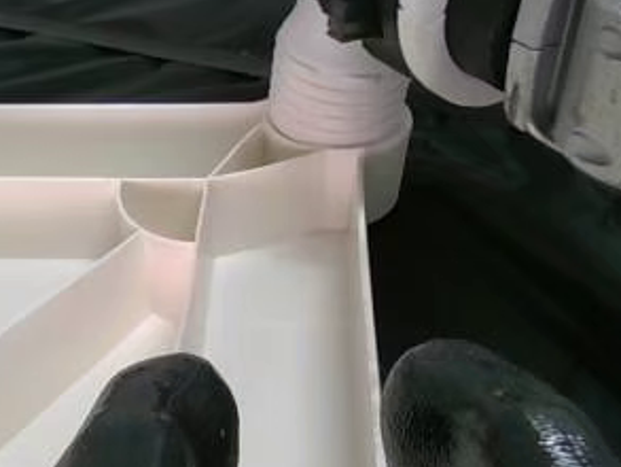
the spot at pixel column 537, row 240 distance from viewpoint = 30 centimeters
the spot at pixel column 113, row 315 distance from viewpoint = 24 centimeters
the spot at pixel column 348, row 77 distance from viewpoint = 27 centimeters
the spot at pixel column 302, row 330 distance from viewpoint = 25 centimeters
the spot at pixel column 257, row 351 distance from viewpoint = 24 centimeters
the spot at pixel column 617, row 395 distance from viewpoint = 25 centimeters
